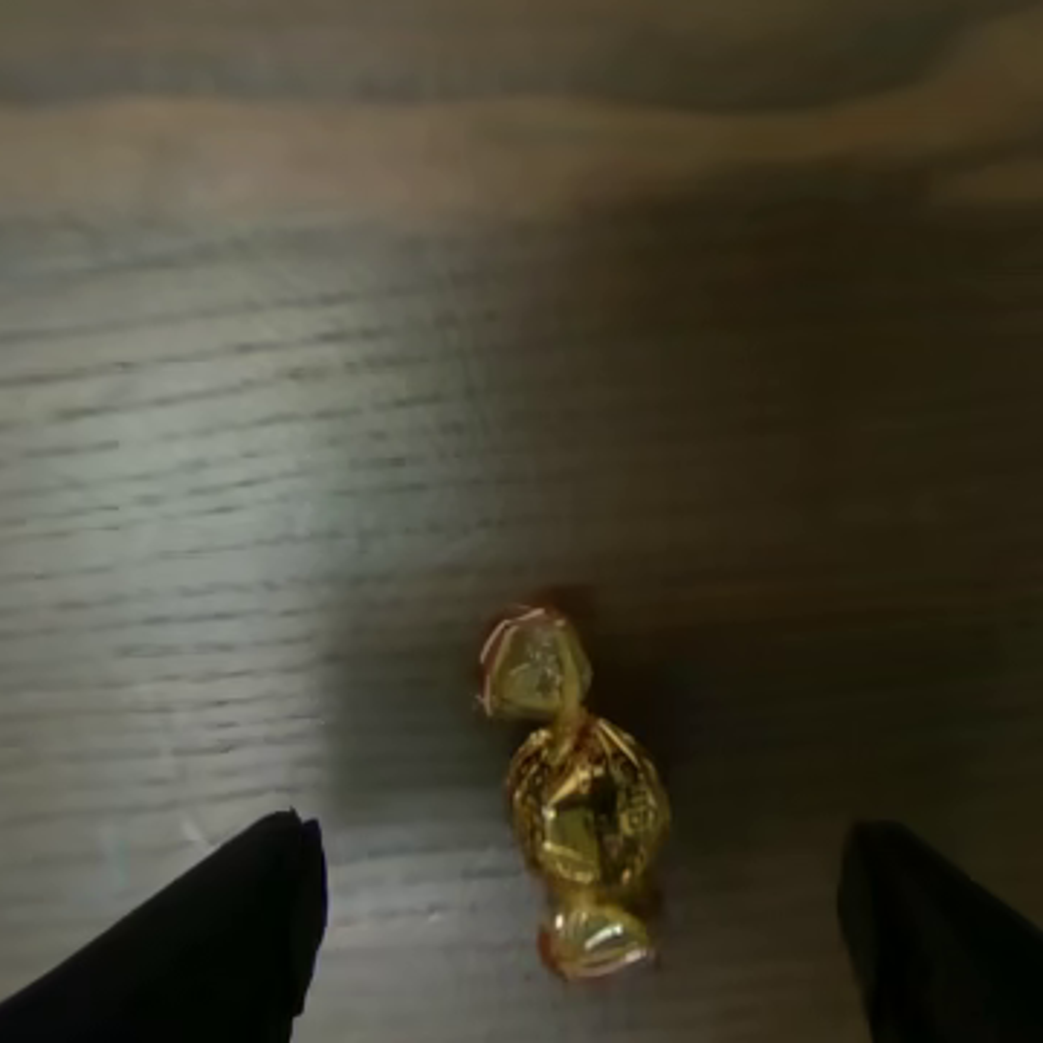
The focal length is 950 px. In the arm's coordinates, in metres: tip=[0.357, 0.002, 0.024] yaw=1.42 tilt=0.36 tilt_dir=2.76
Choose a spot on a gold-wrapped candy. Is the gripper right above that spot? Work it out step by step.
Gold-wrapped candy: pixel (577, 798)
Going straight down, the gripper lands at: (582, 732)
Gap right in the image ≈ -0.001 m
Gap up in the image ≈ -0.007 m
Image right, in the arm's axes = (cos(yaw), sin(yaw)) = (cos(1.42), sin(1.42)) = (0.150, 0.989)
Image up, in the arm's axes = (-sin(yaw), cos(yaw)) = (-0.989, 0.150)
Move = gap right × image right + gap up × image up = -0.001 × (0.150, 0.989) + (-0.007) × (-0.989, 0.150) = (0.007, -0.002) m
New position = tip + move = (0.357, 0.002) + (0.007, -0.002) = (0.364, 0.000) m
Distance to move = √(0.007² + (-0.002)²) = 0.007 m
Lined up (within 0.02 m)? 0.007 < 0.02, so yes
